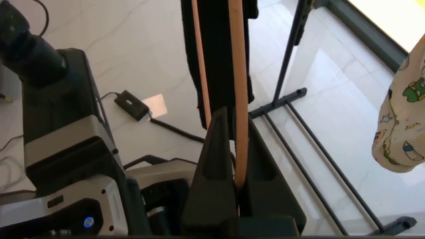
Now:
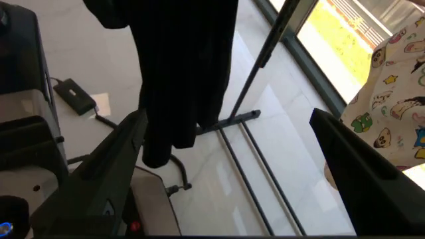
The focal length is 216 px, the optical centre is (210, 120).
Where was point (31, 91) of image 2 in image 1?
[89, 116]
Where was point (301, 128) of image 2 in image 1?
[356, 98]
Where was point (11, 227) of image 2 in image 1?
[92, 220]
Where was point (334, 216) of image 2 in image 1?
[409, 193]
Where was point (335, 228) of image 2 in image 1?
[412, 206]
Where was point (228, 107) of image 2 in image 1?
[271, 90]
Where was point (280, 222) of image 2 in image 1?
[342, 202]
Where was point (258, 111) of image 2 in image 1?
[304, 89]
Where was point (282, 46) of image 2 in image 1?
[325, 11]
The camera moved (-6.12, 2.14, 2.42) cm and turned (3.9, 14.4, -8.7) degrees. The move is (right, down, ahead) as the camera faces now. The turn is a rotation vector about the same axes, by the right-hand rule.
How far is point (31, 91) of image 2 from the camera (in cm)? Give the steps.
In image 1: (89, 116)
Lens distortion: small
With the camera's turn undone = (89, 116) rotated by (-3.9, -14.4, 8.7) degrees = (6, 105)
Shift in x = 6 - 31 = -25 px
Pixels from centre = 6 - 210 = -204 px
Depth = (focal length * move right - pixels from centre * move ahead) / shift = (216 * (-6.12) - (-204) * 2.42) / (-25) = (-1321.92 - (-493.68)) / (-25) = -828.24 / (-25) = 33.1 cm
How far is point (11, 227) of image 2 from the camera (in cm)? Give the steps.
In image 1: (92, 220)
Lens distortion: small
With the camera's turn undone = (92, 220) rotated by (-3.9, -14.4, 8.7) degrees = (-19, 234)
Shift in x = -19 - 11 = -30 px
Pixels from centre = -19 - 210 = -229 px
Depth = (focal length * move right - pixels from centre * move ahead) / shift = (216 * (-6.12) - (-229) * 2.42) / (-30) = (-1321.92 - (-554.18)) / (-30) = -767.74 / (-30) = 25.6 cm
